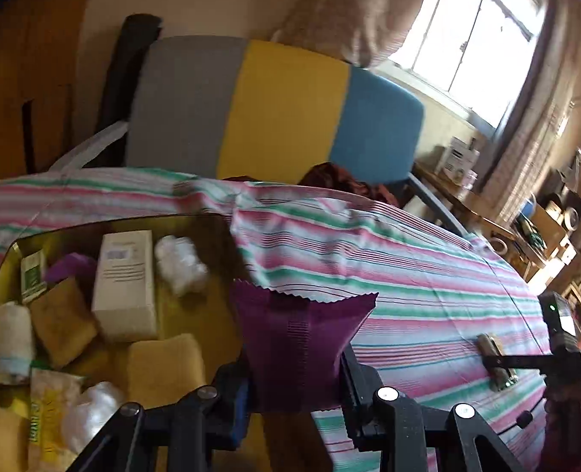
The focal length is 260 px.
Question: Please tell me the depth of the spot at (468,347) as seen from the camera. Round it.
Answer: Roughly 30 cm from the viewpoint.

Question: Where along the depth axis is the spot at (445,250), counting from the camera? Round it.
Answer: The camera is 54 cm from the spot at (445,250).

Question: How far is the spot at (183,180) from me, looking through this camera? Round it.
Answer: The depth is 43 cm.

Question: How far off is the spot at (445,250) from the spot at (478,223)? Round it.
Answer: Somewhere around 70 cm.

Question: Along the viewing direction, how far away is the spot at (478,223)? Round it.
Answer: I'd say 101 cm.

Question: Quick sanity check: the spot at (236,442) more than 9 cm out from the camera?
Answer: no

